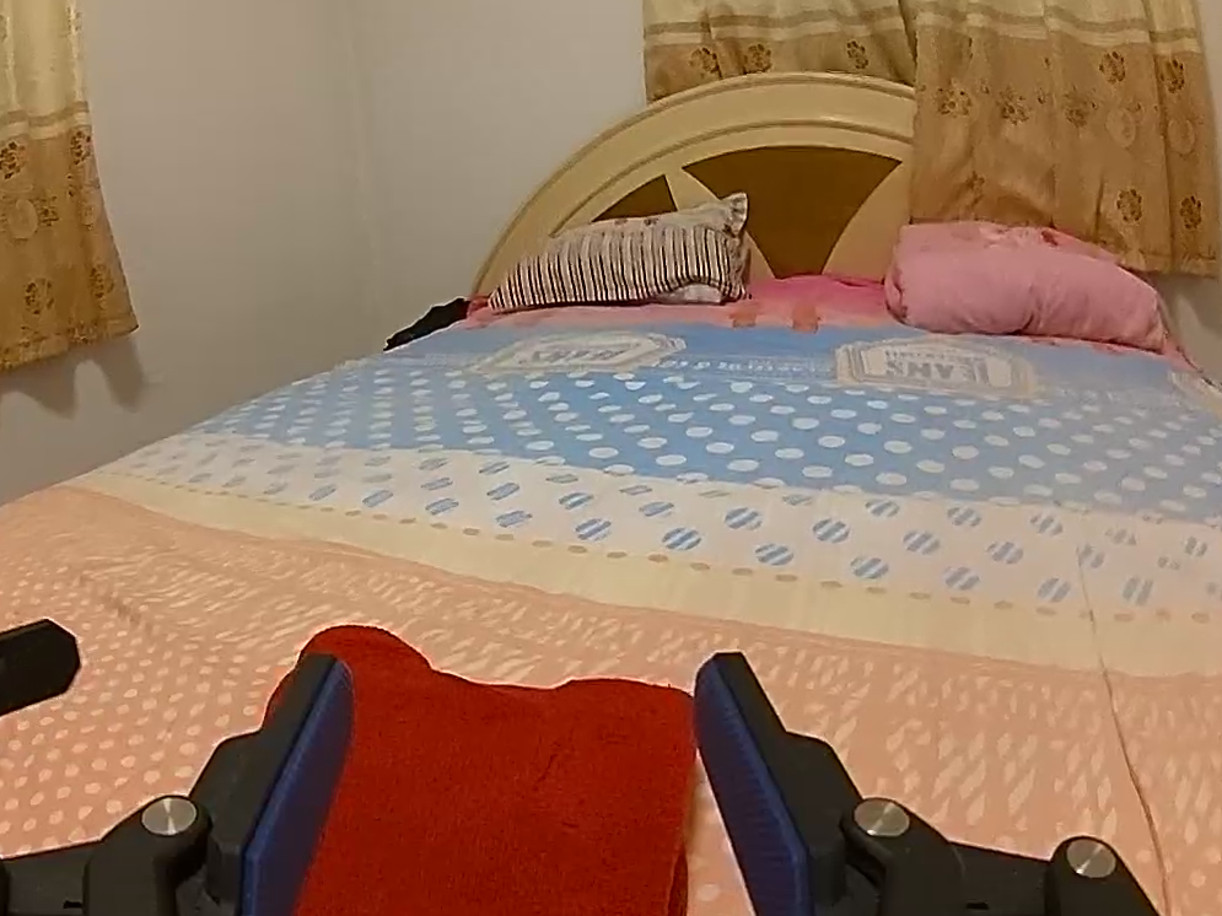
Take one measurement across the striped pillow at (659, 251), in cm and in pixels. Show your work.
Physical size ≈ 55.9 cm
Edges: (521, 259), (749, 246)
Size in pixels = √((749 - 521)² + (259 - 246)²) = 228 px
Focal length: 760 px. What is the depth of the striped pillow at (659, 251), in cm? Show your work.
Depth = focal length × physical size / size in pixels = 760 × 55.9 / 228 = 186.3 cm
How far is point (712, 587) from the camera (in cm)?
51.0
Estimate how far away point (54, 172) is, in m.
1.46
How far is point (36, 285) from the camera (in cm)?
146.9
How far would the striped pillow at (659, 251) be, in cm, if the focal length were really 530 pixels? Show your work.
Depth = focal length × physical size / size in pixels = 530 × 55.9 / 228 = 129.9 cm
